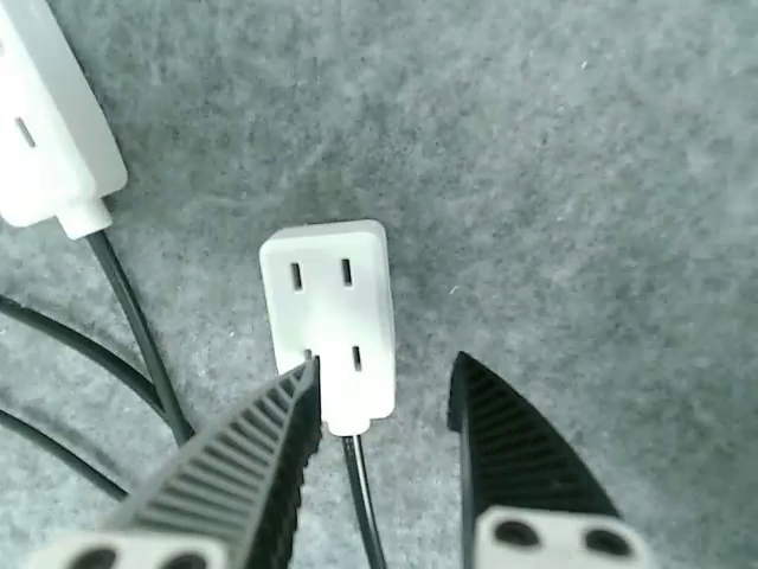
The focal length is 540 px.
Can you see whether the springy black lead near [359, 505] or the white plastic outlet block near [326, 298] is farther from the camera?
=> The springy black lead.
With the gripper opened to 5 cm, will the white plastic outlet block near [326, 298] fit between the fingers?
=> Yes.
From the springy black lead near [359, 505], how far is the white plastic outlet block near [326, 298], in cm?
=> 7.9 cm.
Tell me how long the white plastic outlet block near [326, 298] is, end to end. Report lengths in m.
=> 0.062 m.
